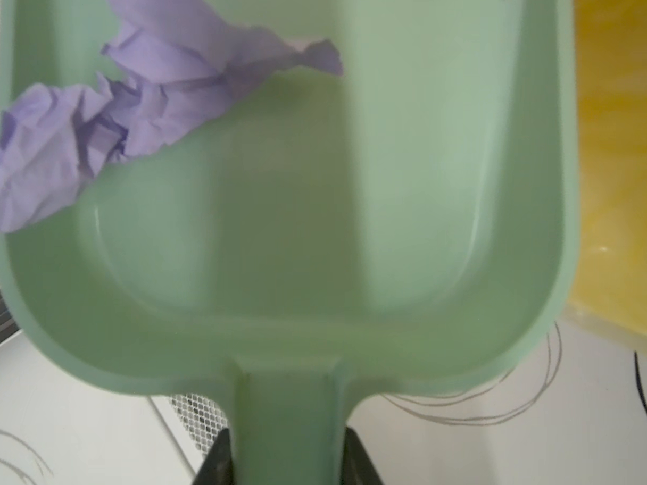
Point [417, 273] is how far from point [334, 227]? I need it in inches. 1.1 inches
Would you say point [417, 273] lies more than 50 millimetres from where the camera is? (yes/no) Yes
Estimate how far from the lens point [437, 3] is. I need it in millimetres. 110 millimetres
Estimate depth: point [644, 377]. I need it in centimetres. 31.2 centimetres
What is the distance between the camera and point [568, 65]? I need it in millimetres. 96 millimetres
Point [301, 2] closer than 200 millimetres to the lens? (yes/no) Yes
